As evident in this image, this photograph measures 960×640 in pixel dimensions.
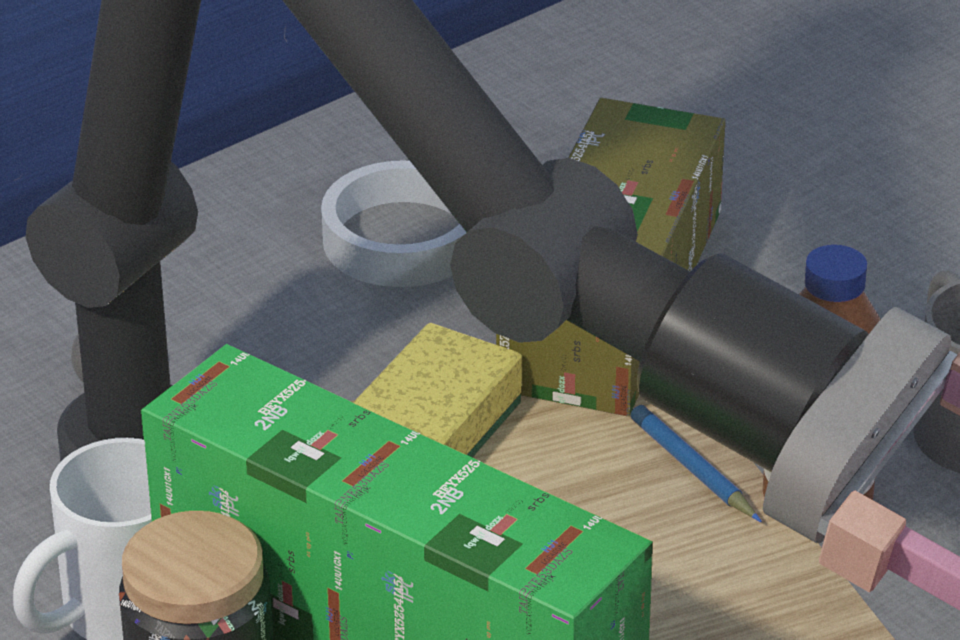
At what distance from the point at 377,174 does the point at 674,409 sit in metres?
0.513

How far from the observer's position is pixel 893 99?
1.902 meters

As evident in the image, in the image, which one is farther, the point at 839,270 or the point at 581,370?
the point at 581,370

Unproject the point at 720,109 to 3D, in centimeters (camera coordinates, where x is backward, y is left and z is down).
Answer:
(-189.4, -14.8, -12.9)

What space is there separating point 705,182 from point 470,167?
16.66 inches

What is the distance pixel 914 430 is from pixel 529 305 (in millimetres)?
369

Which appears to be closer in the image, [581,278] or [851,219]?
[581,278]

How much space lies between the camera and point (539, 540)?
52.02 inches

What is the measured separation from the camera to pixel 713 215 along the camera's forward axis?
1.785 meters

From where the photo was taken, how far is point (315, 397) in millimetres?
1400

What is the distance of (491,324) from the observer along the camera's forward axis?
136.3cm

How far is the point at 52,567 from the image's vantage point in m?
1.562

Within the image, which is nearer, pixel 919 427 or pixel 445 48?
pixel 445 48

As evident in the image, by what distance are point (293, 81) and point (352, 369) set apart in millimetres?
417

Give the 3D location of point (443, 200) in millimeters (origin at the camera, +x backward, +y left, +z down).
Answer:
(-1356, 16, -53)

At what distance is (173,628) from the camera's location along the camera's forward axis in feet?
4.434

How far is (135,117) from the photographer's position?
4.743 feet
